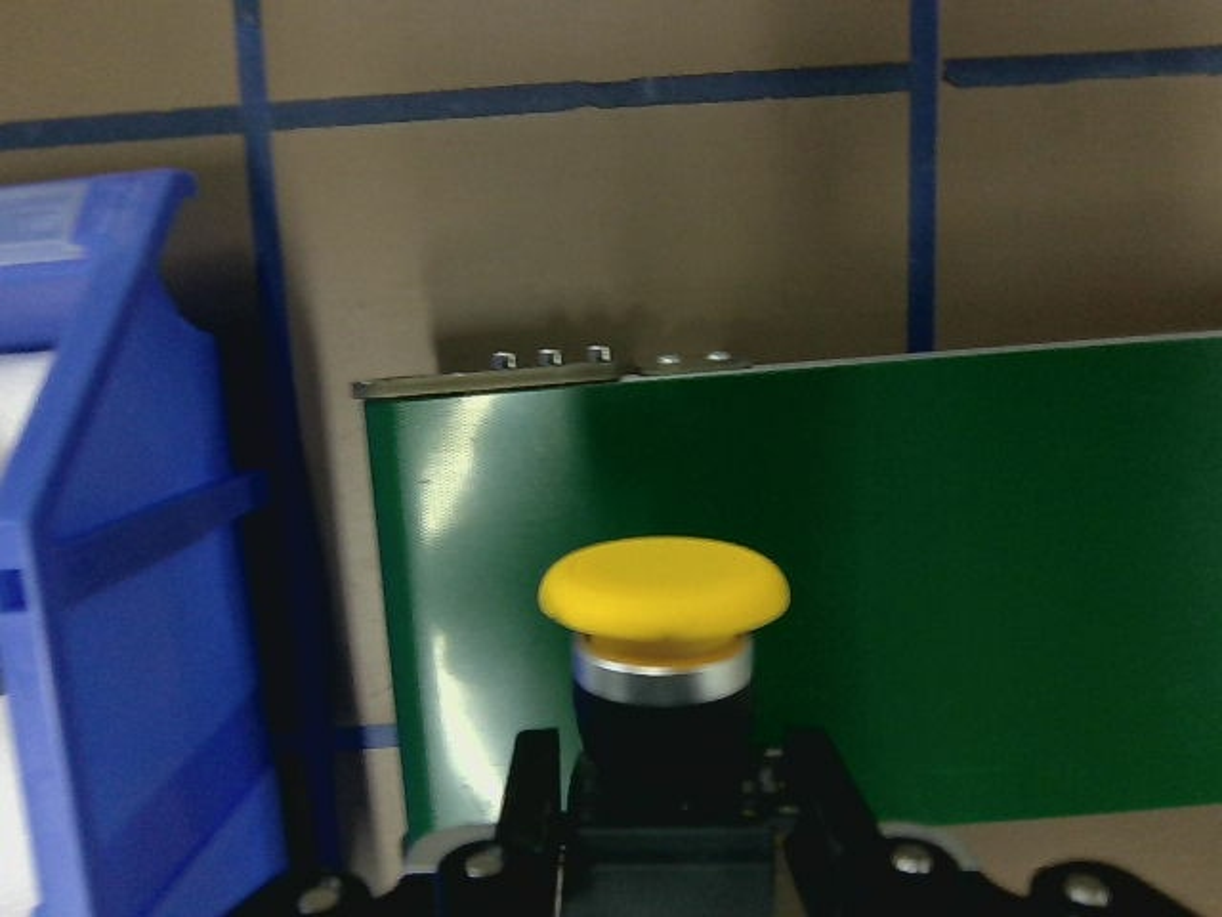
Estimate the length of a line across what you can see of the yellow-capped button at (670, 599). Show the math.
True size ≈ 4.3 cm
Endpoints: (539, 599), (787, 599)
Apparent size = 787 - 539 = 248 px
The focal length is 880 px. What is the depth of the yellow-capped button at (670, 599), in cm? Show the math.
Distance = focal length * true size / apparent size = 880 * 4.3 / 248 = 15.3 cm
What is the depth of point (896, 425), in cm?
24.2
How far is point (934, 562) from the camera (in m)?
0.248
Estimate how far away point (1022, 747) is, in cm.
25.8
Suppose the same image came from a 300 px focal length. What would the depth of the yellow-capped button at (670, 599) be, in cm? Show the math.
Distance = focal length * true size / apparent size = 300 * 4.3 / 248 = 5.2 cm
